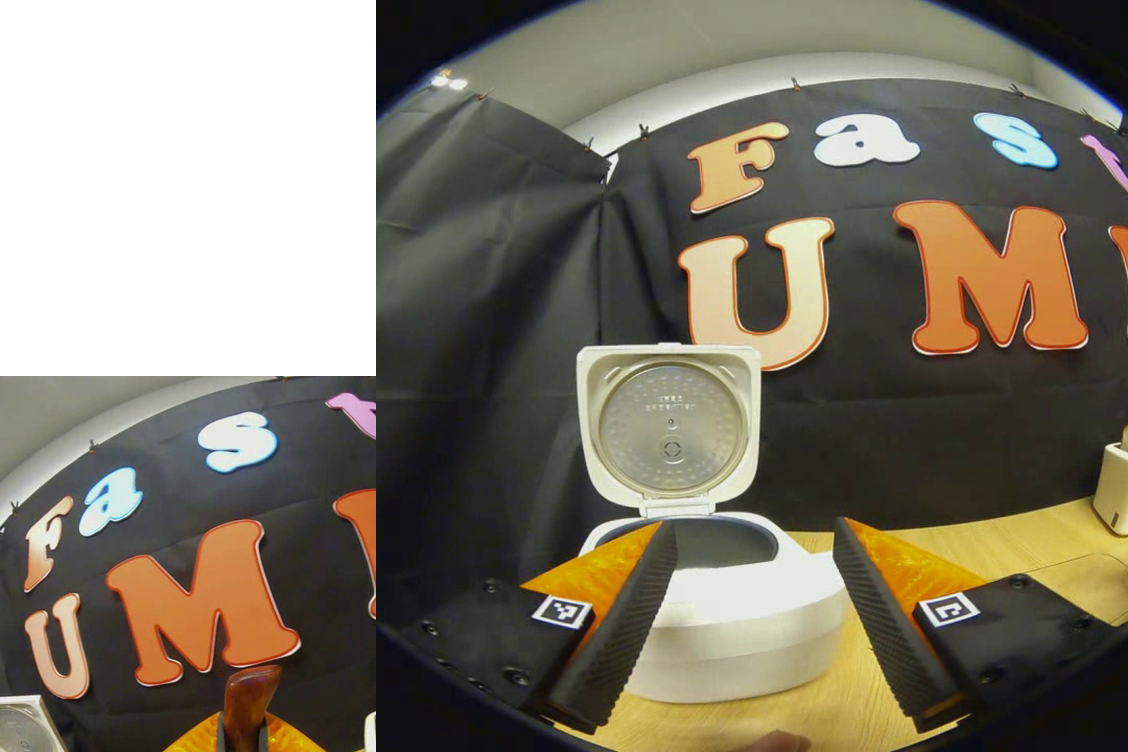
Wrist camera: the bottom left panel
Next, the distance between the wooden spoon seen at (248,721) and the surface at (103,610). Use millimeters.
Approximately 506 millimetres.
Which has the lower depth value, the surface at (103,610) or the wooden spoon seen at (248,721)?
The wooden spoon seen at (248,721) is the nearer one.
Farther one, the surface at (149,476) or the surface at (263,637)?
That's the surface at (149,476).
Give me the depth of the surface at (193,693). Use millimeters.
Roughly 437 millimetres from the viewpoint.
The surface at (74,533): less than 400 millimetres from camera? Write 1 for yes and 0 for no.
0
